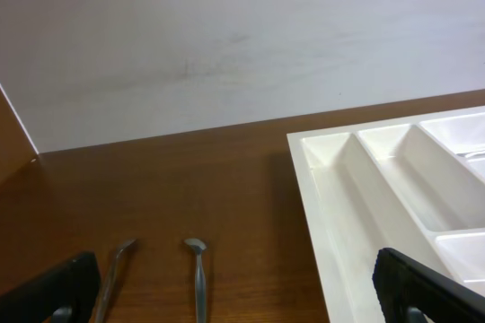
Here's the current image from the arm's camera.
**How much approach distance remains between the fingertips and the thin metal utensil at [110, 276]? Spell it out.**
Sixteen centimetres

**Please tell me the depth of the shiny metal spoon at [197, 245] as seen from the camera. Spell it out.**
Thirty-three centimetres

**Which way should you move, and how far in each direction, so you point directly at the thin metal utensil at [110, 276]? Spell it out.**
Fourteen centimetres left; eighteen centimetres down

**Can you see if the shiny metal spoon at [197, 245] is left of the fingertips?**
Yes

